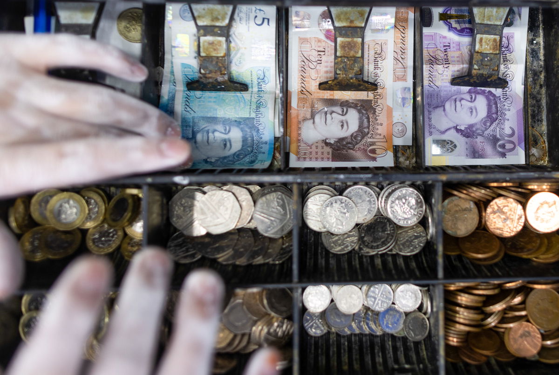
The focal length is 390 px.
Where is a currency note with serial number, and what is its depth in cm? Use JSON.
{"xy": [227, 111], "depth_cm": 25.5}
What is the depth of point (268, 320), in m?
0.237
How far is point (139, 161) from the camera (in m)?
0.192
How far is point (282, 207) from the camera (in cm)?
23.5
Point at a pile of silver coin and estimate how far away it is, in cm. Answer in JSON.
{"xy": [369, 218], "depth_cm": 24.1}
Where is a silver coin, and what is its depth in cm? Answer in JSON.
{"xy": [186, 212], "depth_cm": 23.7}
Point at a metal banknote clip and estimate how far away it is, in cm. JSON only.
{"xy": [214, 47], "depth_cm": 24.1}
